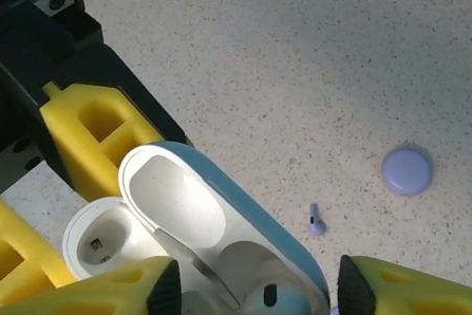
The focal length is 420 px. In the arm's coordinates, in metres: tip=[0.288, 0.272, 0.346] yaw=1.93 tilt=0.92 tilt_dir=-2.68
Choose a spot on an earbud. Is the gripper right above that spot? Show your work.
Earbud: pixel (318, 228)
Going straight down, the gripper lands at: (259, 276)
Offset right in the picture ~ 0.015 m
Offset up in the picture ~ 0.075 m
Picture right, in the arm's axes = (cos(yaw), sin(yaw)) = (cos(1.93), sin(1.93)) = (-0.352, 0.936)
Picture up, in the arm's axes = (-sin(yaw), cos(yaw)) = (-0.936, -0.352)
Move = offset right * picture right + offset up * picture up = 0.015 * (-0.352, 0.936) + 0.075 * (-0.936, -0.352) = (-0.075, -0.012) m
New position = tip + move = (0.288, 0.272) + (-0.075, -0.012) = (0.213, 0.260) m
Length of the move = sqrt((-0.075)**2 + (-0.012)**2) = 0.076 m
Lined up (within 0.02 m)? 0.076 >= 0.02, so no
